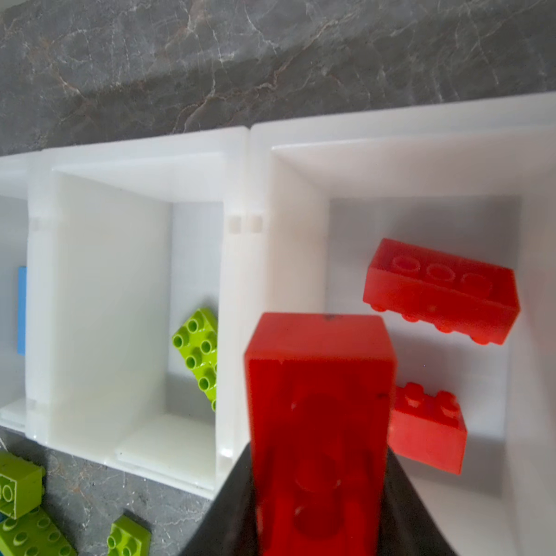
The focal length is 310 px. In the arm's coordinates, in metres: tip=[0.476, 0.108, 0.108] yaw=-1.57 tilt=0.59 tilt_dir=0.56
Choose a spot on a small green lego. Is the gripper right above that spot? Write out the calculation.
Small green lego: pixel (129, 535)
Spot straight below the gripper: (316, 455)
Error right in the picture ≈ -0.185 m
Error up in the picture ≈ -0.130 m
Picture right, in the arm's axes = (cos(yaw), sin(yaw)) = (cos(-1.57), sin(-1.57)) = (0.001, -1.000)
Picture up, in the arm's axes = (-sin(yaw), cos(yaw)) = (1.000, 0.001)
Move = error right · picture right + error up · picture up = -0.185 · (0.001, -1.000) + (-0.130) · (1.000, 0.001) = (-0.130, 0.185) m
Goal = tip + move = (0.476, 0.108) + (-0.130, 0.185) = (0.346, 0.293) m
Length of the move = √((-0.130)² + 0.185²) = 0.226 m
Lined up (within 0.02 m)? 0.226 ≥ 0.02, so no
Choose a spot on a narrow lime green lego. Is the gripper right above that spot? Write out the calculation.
Narrow lime green lego: pixel (8, 487)
Spot straight below the gripper: (316, 455)
Error right in the picture ≈ -0.316 m
Error up in the picture ≈ -0.116 m
Picture right, in the arm's axes = (cos(yaw), sin(yaw)) = (cos(-1.57), sin(-1.57)) = (0.001, -1.000)
Picture up, in the arm's axes = (-sin(yaw), cos(yaw)) = (1.000, 0.001)
Move = error right · picture right + error up · picture up = -0.316 · (0.001, -1.000) + (-0.116) · (1.000, 0.001) = (-0.116, 0.316) m
Goal = tip + move = (0.476, 0.108) + (-0.116, 0.316) = (0.360, 0.424) m
Length of the move = √((-0.116)² + 0.316²) = 0.337 m
Lined up (within 0.02 m)? 0.337 ≥ 0.02, so no
